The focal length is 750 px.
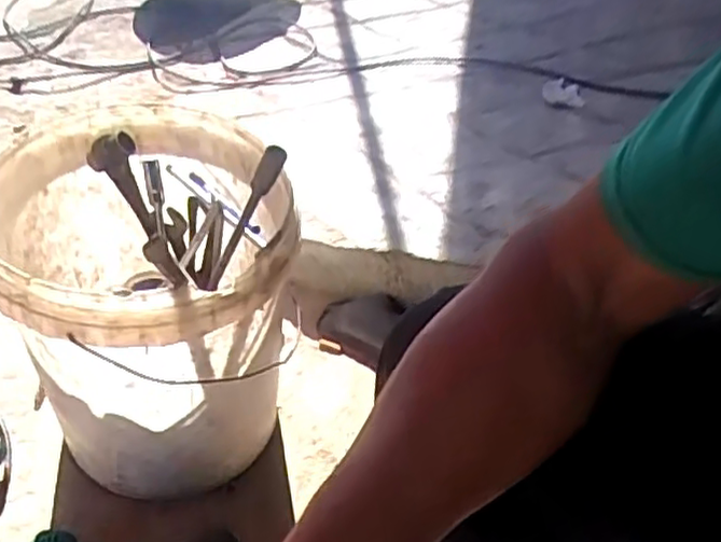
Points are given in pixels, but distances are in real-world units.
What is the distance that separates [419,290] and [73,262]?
460mm

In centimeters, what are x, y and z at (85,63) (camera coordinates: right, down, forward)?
(-57.6, -43.6, 156.9)

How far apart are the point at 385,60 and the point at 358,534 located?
4.328ft

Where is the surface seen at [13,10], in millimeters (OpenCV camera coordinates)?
(-765, -575, 1647)

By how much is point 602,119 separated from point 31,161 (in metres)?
0.886

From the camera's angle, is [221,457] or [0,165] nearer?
[0,165]

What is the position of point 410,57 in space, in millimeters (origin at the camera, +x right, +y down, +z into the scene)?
(103, -447, 1591)

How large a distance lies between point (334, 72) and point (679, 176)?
125.5 cm

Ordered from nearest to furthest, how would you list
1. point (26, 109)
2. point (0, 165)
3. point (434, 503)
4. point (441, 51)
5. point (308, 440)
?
1. point (434, 503)
2. point (0, 165)
3. point (308, 440)
4. point (26, 109)
5. point (441, 51)

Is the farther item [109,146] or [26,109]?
[26,109]

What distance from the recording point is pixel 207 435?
780 mm

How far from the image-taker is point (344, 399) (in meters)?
1.011

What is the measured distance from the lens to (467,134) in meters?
1.217

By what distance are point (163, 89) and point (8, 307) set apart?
899 mm

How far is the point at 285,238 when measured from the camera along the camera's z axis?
26.86 inches

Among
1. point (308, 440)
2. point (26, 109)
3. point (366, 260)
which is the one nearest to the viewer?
point (308, 440)

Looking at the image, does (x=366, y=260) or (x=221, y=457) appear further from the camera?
(x=366, y=260)

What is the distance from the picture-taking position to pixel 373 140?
1.237 m

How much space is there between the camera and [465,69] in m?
1.418

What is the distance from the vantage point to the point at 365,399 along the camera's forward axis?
1017 mm

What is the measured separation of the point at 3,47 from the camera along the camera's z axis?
64.27 inches

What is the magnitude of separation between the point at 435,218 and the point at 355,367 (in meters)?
0.243

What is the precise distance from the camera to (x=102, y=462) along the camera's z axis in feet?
2.672
